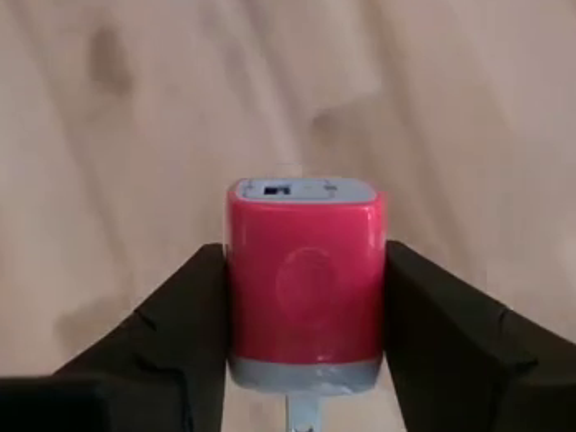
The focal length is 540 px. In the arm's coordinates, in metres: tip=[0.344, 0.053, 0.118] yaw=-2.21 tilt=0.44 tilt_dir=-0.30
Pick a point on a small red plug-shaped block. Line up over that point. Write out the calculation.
Small red plug-shaped block: pixel (307, 276)
Where the gripper would land: (314, 264)
Offset right in the image: about 0.000 m
Offset up in the image: about 0.001 m
Image right, in the arm's axes = (cos(yaw), sin(yaw)) = (cos(-2.21), sin(-2.21)) = (-0.597, -0.803)
Image up, in the arm's axes = (-sin(yaw), cos(yaw)) = (0.803, -0.597)
Move = offset right * image right + offset up * image up = 0.000 * (-0.597, -0.803) + 0.001 * (0.803, -0.597) = (0.001, -0.001) m
New position = tip + move = (0.344, 0.053) + (0.001, -0.001) = (0.345, 0.052) m
Distance to move = sqrt(0.001^2 + (-0.001)^2) = 0.001 m
Already lined up (within 0.02 m)? 0.001 < 0.02, so yes
